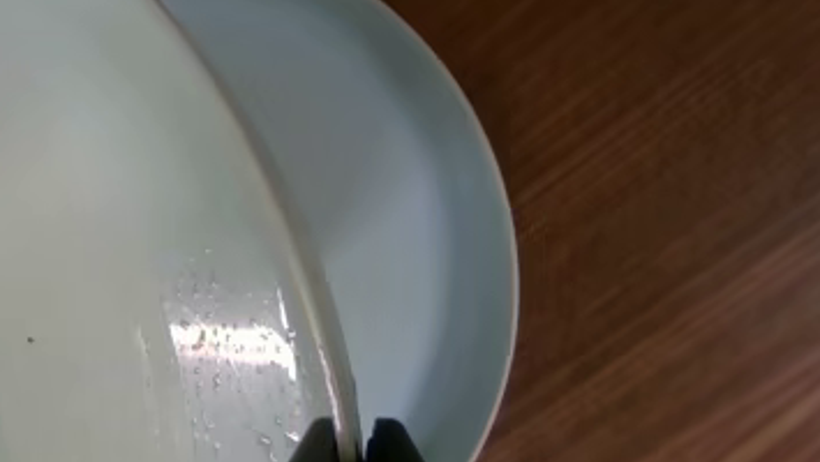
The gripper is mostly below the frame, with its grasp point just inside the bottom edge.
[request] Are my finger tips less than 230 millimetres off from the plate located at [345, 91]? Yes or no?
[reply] Yes
